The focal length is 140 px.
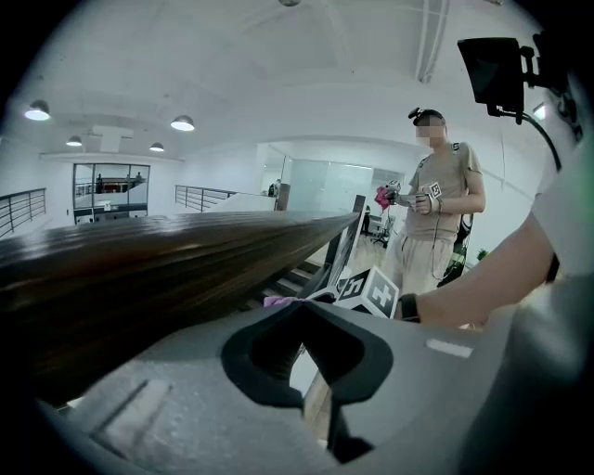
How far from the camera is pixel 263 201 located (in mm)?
2255

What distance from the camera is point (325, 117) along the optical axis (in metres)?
1.834

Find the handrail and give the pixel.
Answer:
[140,278]

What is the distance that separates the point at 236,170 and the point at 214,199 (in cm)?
113.8

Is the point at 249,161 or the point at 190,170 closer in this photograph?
the point at 249,161

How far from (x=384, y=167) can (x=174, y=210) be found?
26.768ft

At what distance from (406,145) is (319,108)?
1.466 meters

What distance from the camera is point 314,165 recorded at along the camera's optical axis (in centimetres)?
391.7

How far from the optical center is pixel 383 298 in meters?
0.160

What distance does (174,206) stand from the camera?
16.868ft

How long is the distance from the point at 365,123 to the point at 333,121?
484 mm

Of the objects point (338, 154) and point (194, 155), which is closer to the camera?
point (338, 154)

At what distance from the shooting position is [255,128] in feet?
8.032

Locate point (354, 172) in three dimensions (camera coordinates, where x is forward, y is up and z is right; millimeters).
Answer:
(3480, 1655, 1510)

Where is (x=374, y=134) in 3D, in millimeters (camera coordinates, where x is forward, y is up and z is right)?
(1582, 1378, 1067)

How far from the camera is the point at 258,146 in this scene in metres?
2.845

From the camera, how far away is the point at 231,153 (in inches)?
127.87
